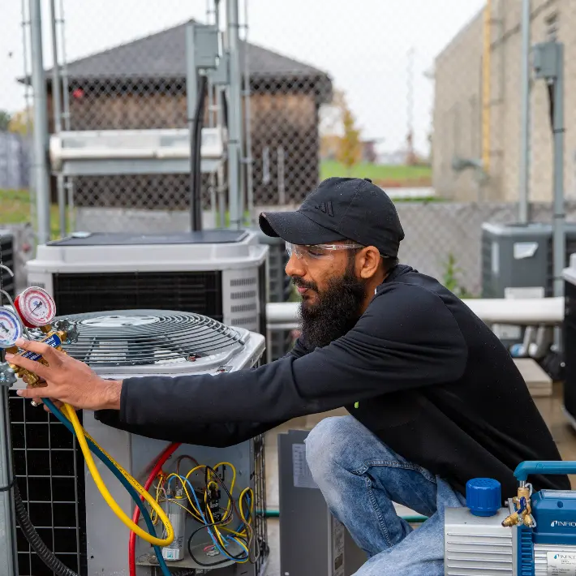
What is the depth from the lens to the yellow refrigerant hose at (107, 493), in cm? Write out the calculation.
Edge pixels: (61, 409), (173, 535)
Physical span parallel to the image plane ≈ 40.4 cm
Apparent span = sqrt((173 - 61)^2 + (535 - 409)^2) = 169 px
Focal length ≈ 850 px
Distance = focal length * physical span / apparent span = 850 * 40.4 / 169 = 203.2 cm
